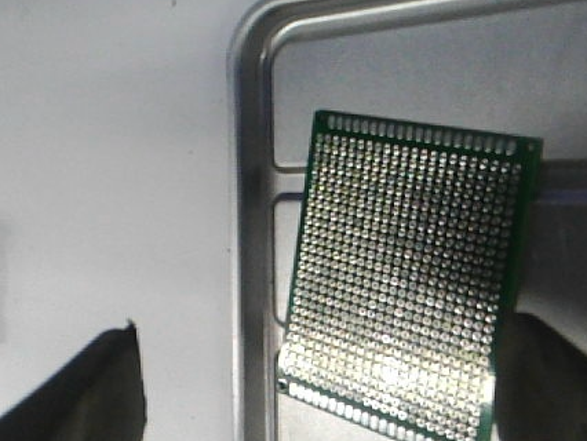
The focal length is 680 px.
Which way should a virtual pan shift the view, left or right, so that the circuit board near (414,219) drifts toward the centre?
right
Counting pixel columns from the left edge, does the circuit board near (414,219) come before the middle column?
no
